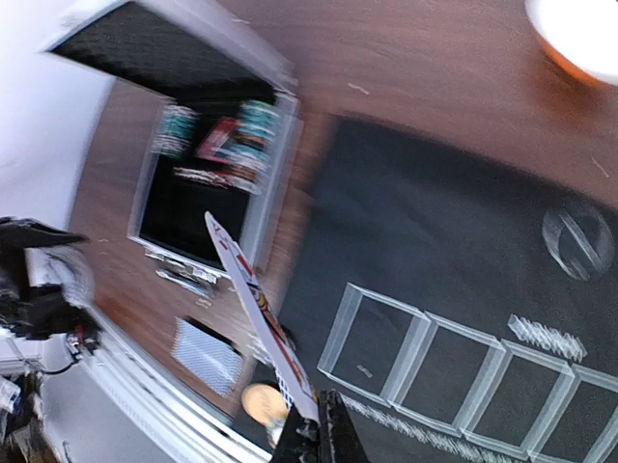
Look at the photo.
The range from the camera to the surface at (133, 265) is 448 mm.
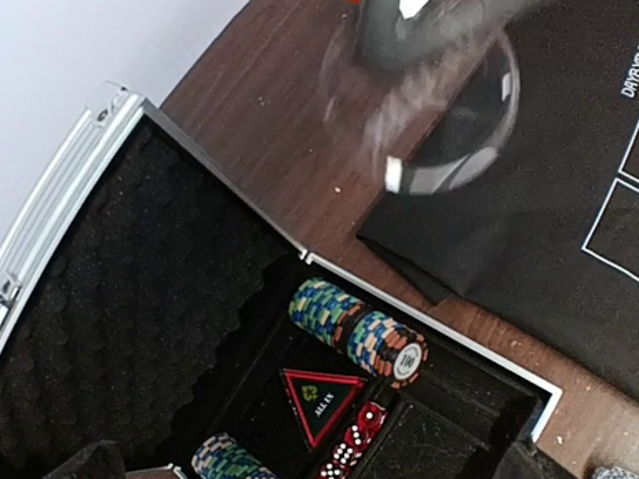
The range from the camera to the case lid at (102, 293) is 207 mm.
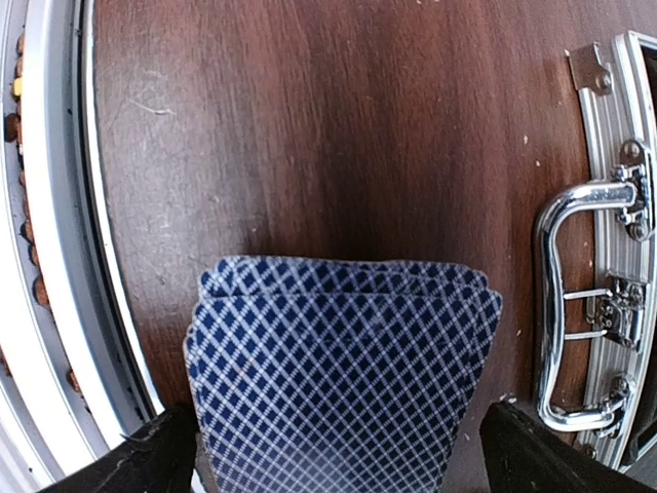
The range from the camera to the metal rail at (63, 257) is 80 mm.
